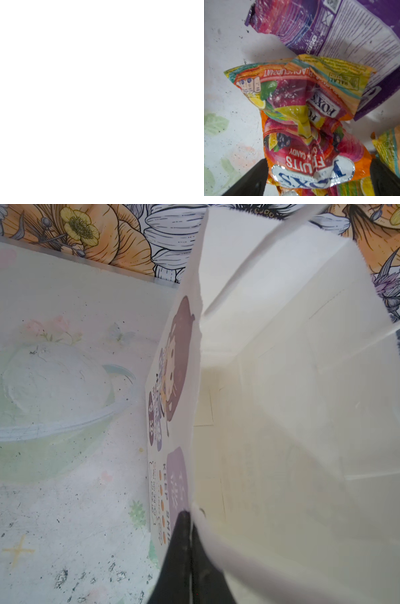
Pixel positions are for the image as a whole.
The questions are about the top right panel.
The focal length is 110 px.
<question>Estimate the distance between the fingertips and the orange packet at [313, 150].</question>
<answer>0.4 in</answer>
